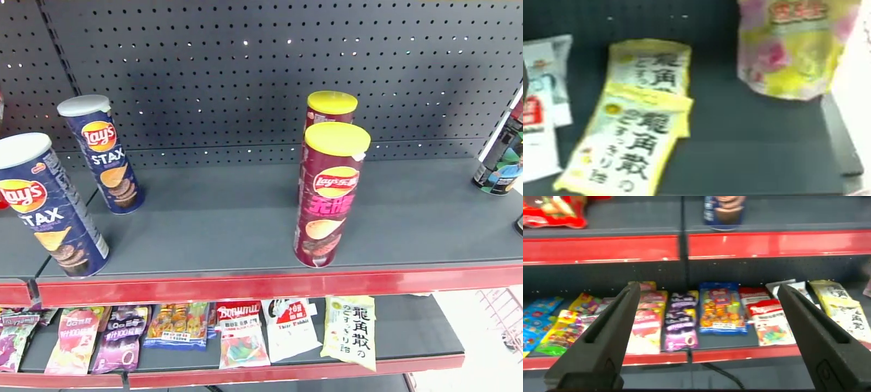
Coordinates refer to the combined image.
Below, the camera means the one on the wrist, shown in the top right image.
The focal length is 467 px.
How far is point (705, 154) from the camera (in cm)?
64.7
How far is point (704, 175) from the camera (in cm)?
62.6
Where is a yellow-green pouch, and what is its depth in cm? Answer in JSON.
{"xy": [795, 26], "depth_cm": 64.5}
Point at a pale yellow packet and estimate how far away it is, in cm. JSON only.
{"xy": [639, 123], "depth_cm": 65.3}
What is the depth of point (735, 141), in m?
0.659
